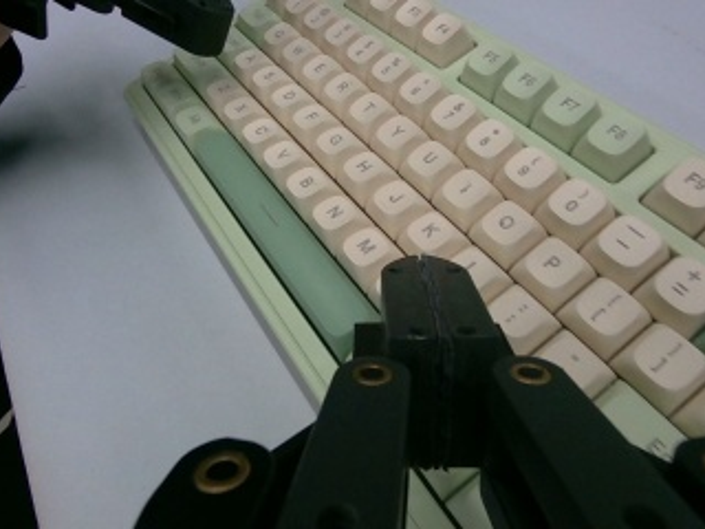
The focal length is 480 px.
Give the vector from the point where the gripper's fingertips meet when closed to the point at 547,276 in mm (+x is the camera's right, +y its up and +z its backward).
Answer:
(41, 5, -22)

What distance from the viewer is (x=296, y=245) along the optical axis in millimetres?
162

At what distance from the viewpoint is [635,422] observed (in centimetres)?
10.9

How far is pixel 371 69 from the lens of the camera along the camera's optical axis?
0.656ft

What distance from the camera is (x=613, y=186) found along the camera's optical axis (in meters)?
0.147

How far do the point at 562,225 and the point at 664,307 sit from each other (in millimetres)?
35

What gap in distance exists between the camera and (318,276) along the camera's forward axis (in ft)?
0.506

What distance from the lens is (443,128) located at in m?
0.170

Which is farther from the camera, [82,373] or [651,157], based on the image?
[82,373]

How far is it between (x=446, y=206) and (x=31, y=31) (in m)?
0.185

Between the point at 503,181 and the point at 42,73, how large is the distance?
30.9cm

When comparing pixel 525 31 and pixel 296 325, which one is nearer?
pixel 296 325

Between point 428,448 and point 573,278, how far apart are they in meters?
0.078

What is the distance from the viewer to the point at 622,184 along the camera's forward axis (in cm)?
14.6

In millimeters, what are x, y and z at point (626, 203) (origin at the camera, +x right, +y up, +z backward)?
(84, 19, -142)

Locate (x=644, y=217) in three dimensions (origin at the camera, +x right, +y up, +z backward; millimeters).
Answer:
(88, 14, -138)

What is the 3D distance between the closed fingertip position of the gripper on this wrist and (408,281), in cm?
1.6

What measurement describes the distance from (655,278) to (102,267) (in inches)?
8.27

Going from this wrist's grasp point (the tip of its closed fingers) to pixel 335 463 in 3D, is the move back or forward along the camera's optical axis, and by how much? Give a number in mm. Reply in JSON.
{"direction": "back", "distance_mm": 59}

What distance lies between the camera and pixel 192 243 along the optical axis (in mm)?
210

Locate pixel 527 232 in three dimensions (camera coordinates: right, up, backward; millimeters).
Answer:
(53, 10, -141)

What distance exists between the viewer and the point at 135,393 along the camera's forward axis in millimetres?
177

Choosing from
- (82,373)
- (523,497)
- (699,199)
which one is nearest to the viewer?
(523,497)

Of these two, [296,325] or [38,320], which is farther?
[38,320]

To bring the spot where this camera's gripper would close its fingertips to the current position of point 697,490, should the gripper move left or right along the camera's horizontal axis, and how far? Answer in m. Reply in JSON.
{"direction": "right", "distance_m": 0.022}

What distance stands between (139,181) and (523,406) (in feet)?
0.746

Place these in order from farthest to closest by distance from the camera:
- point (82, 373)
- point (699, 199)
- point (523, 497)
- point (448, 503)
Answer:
point (82, 373) → point (699, 199) → point (448, 503) → point (523, 497)
